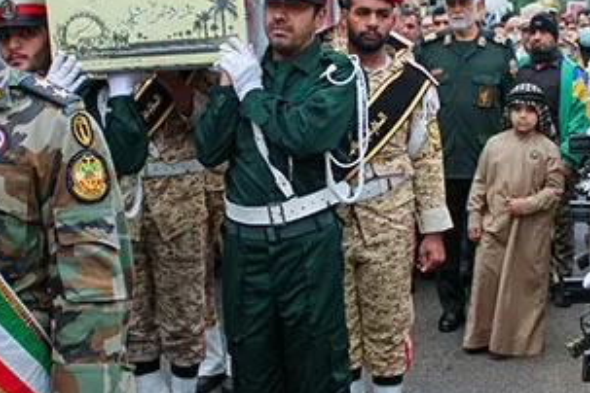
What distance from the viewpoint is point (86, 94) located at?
3773mm

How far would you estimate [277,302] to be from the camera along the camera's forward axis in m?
3.36

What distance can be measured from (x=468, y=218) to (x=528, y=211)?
1.95ft

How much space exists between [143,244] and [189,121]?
61 cm

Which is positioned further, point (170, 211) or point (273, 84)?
point (170, 211)

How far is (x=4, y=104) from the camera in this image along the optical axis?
2.03m

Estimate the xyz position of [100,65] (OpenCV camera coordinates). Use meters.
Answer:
(-0.66, -0.45, 3.31)

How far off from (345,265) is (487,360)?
1.84 meters

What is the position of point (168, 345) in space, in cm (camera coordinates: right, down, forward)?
(-58, 68, 440)

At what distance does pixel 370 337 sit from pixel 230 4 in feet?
5.83

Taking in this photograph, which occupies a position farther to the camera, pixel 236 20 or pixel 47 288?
pixel 236 20

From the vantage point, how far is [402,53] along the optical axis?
4.61 meters

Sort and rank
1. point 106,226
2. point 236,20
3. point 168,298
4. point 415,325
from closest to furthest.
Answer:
point 106,226 → point 236,20 → point 168,298 → point 415,325

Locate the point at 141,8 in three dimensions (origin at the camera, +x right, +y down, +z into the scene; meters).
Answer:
(-0.51, -0.62, 3.23)

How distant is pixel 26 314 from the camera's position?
2032 millimetres

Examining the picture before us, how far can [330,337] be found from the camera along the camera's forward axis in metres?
3.39

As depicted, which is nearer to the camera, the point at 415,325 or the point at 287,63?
the point at 287,63

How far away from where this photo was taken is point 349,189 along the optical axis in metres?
3.64

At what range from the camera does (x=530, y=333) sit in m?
5.77

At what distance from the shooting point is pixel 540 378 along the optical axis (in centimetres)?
544

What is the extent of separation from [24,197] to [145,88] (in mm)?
2019

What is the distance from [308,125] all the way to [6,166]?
1420 mm

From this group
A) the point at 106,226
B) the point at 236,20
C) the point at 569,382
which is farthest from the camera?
the point at 569,382
